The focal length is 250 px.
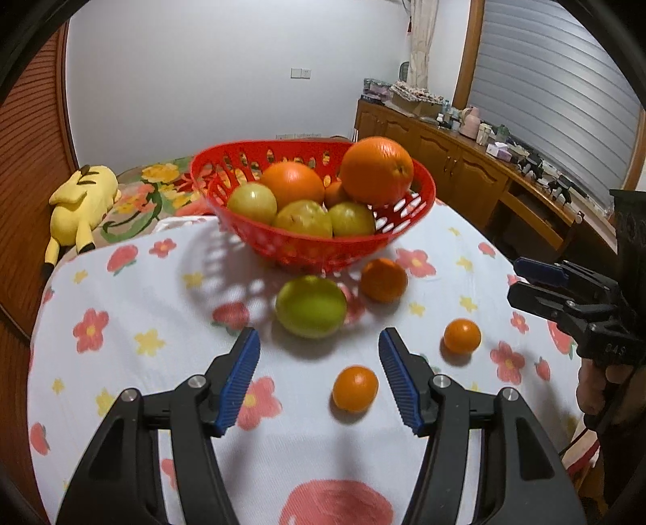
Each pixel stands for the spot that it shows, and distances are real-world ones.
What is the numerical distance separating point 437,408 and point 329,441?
0.117 meters

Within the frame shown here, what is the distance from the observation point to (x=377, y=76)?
1763 millimetres

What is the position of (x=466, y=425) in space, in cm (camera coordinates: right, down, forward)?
(4.1, 4.4, 5.0)

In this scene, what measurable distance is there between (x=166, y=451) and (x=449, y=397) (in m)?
0.183

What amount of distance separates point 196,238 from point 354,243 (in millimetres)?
207

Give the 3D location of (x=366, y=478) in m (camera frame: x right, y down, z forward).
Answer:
(0.032, 0.146, 0.124)

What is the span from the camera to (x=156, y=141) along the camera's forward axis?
4.718 ft

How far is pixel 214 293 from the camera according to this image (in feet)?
0.729

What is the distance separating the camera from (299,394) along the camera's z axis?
0.551 feet

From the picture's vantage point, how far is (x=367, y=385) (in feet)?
0.502

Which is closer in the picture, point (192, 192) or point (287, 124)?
point (192, 192)

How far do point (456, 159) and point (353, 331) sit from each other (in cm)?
149.8

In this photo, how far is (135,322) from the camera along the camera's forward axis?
18.3cm

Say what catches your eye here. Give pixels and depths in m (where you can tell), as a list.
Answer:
- green fruit (311,306): 0.175 m
- yellow plush toy (80,202)
- white flowered tablecloth (121,323): 0.177 m
- red perforated basket (250,158): 0.288 m
- wooden sideboard (464,170): 1.227 m

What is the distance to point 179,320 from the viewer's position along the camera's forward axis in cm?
19.5

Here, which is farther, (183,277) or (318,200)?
(318,200)

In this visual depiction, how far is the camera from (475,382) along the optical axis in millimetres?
182

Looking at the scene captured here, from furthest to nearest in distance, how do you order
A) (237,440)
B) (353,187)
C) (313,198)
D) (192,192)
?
(192,192), (313,198), (353,187), (237,440)
